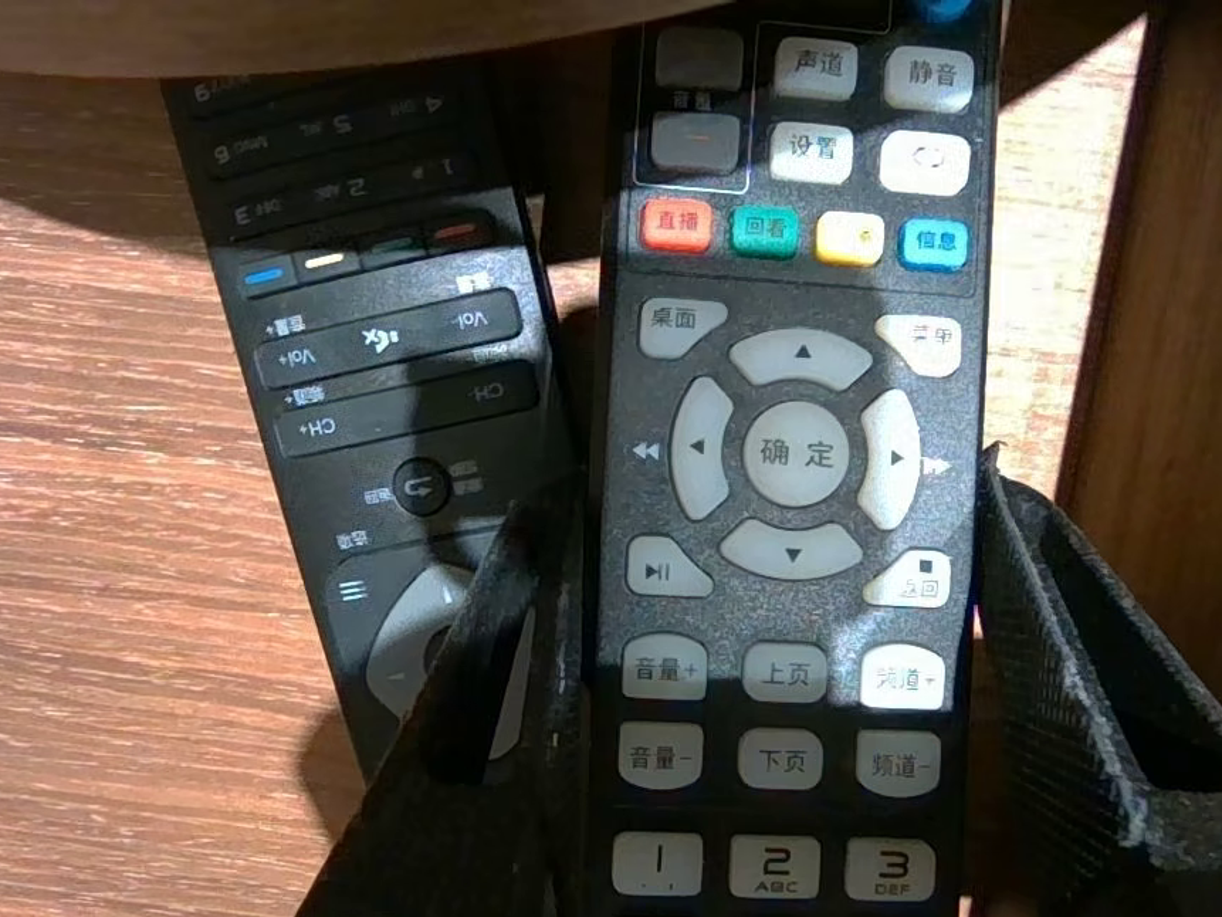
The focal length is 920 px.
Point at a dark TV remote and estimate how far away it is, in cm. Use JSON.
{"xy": [349, 175], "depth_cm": 13.0}
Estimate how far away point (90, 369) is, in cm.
15.9
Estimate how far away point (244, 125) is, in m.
0.13
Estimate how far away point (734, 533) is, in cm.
8.9
